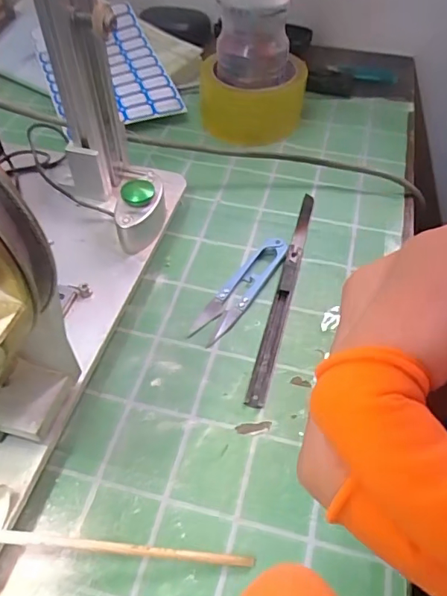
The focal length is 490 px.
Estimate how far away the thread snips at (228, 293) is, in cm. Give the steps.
Edges: (274, 239), (187, 338)
Actual span across the line of sight ≈ 9.3 cm
Span in the image = √((274 − 187)² + (338 − 239)²) = 132 px
Distance from the camera = focal length × actual span ÷ span in the image = 490 × 9.3 ÷ 132 = 34.5 cm
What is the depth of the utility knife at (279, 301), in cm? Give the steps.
Edges: (309, 194), (253, 408)
Actual span across the line of sight ≈ 15.8 cm
Span in the image = √((309 − 253)² + (408 − 194)²) = 221 px
Distance from the camera = focal length × actual span ÷ span in the image = 490 × 15.8 ÷ 221 = 35.0 cm
